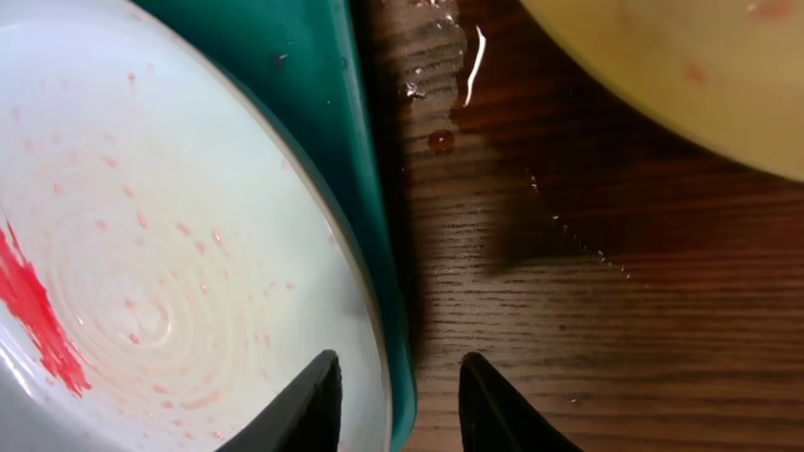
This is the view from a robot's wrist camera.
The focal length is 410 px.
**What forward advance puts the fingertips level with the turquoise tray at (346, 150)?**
2.3 centimetres

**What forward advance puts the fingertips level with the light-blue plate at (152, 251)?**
3.2 centimetres

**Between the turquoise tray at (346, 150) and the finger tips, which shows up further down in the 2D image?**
the finger tips

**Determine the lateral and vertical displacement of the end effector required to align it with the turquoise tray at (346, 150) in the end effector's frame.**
left 1.2 centimetres, then up 4.7 centimetres

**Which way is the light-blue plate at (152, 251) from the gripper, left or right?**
left

